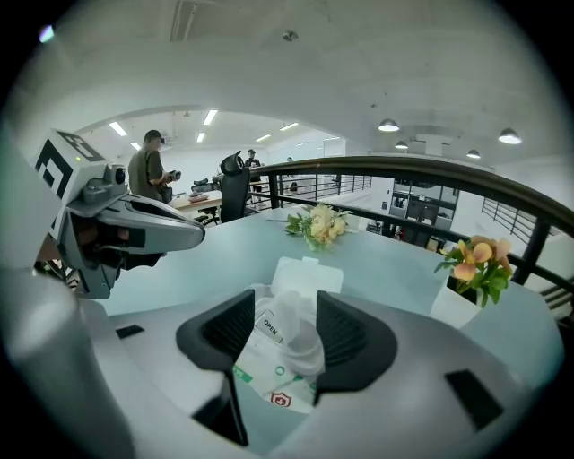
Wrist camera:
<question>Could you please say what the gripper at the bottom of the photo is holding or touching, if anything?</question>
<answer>It has a crumpled white wipe and its white packet between its black fingers.</answer>
<question>Estimate the real-world distance between the crumpled white wipe @ [292, 316] and the spot at pixel [275, 207].</question>
<answer>~93.2 centimetres</answer>
<question>How far is the crumpled white wipe @ [292, 316] from where the picture was taken?</question>
<answer>~13.2 centimetres</answer>
<question>For this image, determine the depth of the spot at pixel [347, 261].</question>
<answer>~29.4 centimetres</answer>
<question>What distance separates the spot at pixel [259, 268] from the camera?</question>
<answer>~28.6 centimetres</answer>
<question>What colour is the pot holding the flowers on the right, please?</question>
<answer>White</answer>
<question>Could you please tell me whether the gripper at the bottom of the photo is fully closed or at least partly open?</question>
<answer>At least partly open</answer>
